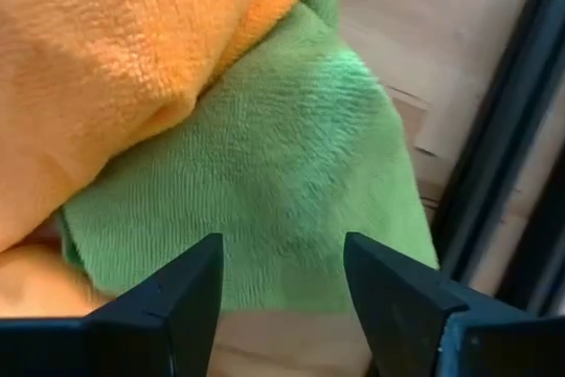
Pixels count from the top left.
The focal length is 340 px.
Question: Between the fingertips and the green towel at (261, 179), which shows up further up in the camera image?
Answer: In the camera image, the green towel at (261, 179) appears further up.

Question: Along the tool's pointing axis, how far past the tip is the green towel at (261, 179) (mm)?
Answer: Around 8 millimetres to go.

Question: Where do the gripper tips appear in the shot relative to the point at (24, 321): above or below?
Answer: The gripper tips appear above the point at (24, 321) in the shot.

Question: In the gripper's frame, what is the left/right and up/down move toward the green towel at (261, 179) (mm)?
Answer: You'd move 9 millimetres left and 20 millimetres up.

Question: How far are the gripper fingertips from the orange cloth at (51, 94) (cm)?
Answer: approx 8.2 centimetres

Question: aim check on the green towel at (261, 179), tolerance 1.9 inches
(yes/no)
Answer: yes

